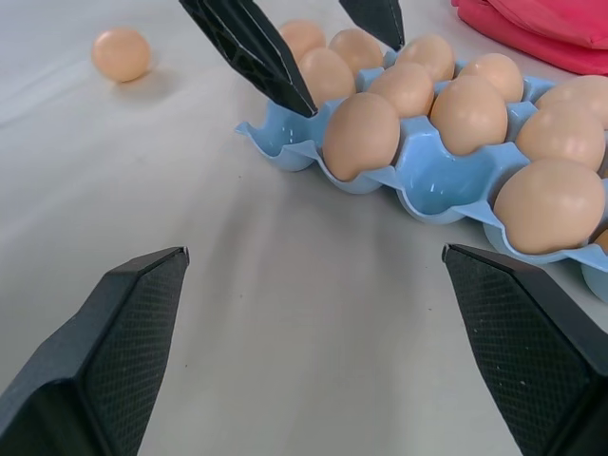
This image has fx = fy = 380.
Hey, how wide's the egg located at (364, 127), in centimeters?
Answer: 4.3 centimeters
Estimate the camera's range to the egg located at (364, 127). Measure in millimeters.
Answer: 189 millimeters
